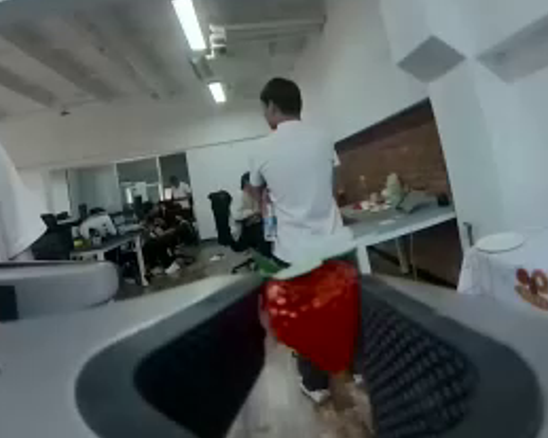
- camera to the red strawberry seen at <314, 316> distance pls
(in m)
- 0.11 meters
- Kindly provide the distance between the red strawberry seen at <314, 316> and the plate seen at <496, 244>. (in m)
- 1.02 meters
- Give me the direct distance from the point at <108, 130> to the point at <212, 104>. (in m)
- 1.86 meters
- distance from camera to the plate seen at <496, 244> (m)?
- 0.88 meters
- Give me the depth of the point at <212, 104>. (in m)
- 5.14 meters
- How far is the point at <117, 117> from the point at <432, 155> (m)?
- 5.07 meters
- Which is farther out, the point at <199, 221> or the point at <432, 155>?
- the point at <199, 221>
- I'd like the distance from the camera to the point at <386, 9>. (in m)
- 1.38 meters
